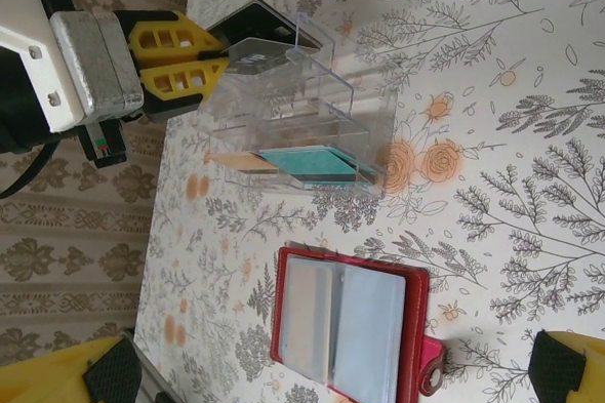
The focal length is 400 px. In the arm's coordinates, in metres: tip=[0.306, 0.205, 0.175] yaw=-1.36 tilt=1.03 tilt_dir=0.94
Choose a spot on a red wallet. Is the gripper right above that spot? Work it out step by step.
Red wallet: pixel (422, 352)
Spot straight below the gripper: (573, 322)
Error right in the picture: about -0.091 m
Error up in the picture: about -0.019 m
Picture right, in the arm's axes = (cos(yaw), sin(yaw)) = (cos(-1.36), sin(-1.36)) = (0.209, -0.978)
Picture up, in the arm's axes = (-sin(yaw), cos(yaw)) = (0.978, 0.209)
Move = error right * picture right + error up * picture up = -0.091 * (0.209, -0.978) + (-0.019) * (0.978, 0.209) = (-0.038, 0.085) m
Goal = tip + move = (0.306, 0.205) + (-0.038, 0.085) = (0.268, 0.290) m
Length of the move = sqrt((-0.038)^2 + 0.085^2) = 0.093 m
Lined up (within 0.02 m)? 0.093 >= 0.02, so no
